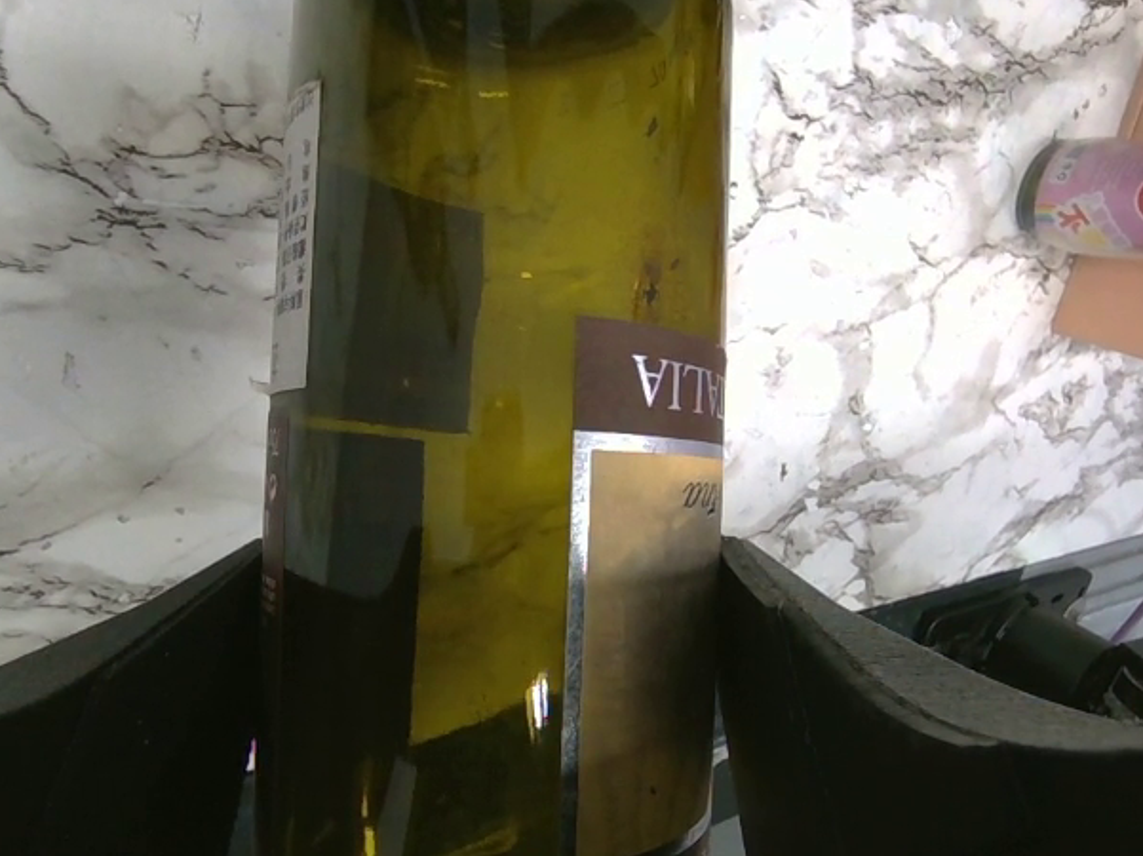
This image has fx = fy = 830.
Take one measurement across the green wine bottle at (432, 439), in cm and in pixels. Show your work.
True size ≈ 6.6 cm
Edge pixels: (268, 435), (719, 446)
Size in the image = √((719 - 268)² + (446 - 435)²) = 451 px
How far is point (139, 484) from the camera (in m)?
0.221
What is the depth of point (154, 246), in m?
0.200
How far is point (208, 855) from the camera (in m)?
0.109
